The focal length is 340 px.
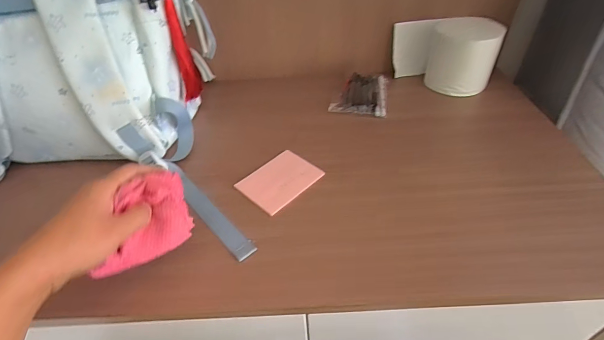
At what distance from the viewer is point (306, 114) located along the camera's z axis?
593 millimetres

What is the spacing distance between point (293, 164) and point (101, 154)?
0.277m

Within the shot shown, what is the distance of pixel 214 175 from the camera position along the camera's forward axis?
0.484 m

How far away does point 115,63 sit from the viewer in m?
0.430

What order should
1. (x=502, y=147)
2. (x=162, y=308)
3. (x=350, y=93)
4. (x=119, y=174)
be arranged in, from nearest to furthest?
(x=119, y=174)
(x=162, y=308)
(x=502, y=147)
(x=350, y=93)

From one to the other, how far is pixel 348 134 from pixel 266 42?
0.270 metres

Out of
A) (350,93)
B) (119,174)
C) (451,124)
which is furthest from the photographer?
(350,93)

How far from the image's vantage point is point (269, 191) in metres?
0.462

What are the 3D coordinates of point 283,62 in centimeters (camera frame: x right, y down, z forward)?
(-3.7, -21.6, 68.9)

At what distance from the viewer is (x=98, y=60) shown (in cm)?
42.4

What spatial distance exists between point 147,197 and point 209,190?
0.433 feet

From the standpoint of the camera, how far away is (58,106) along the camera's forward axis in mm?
450

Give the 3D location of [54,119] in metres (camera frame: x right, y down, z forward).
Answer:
(-0.329, -0.068, 0.458)

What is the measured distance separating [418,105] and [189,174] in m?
0.404

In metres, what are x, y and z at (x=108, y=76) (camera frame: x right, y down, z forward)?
(-0.240, -0.117, 0.429)

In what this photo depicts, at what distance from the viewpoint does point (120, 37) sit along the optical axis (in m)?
0.434

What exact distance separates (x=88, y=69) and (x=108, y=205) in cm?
21.6

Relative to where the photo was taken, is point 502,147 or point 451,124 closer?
point 502,147

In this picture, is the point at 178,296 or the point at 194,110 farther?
the point at 194,110

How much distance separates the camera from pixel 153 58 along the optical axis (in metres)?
0.448

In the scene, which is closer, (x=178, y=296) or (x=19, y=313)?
(x=19, y=313)

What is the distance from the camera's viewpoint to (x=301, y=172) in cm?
48.2

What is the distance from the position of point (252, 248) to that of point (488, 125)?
1.358 feet
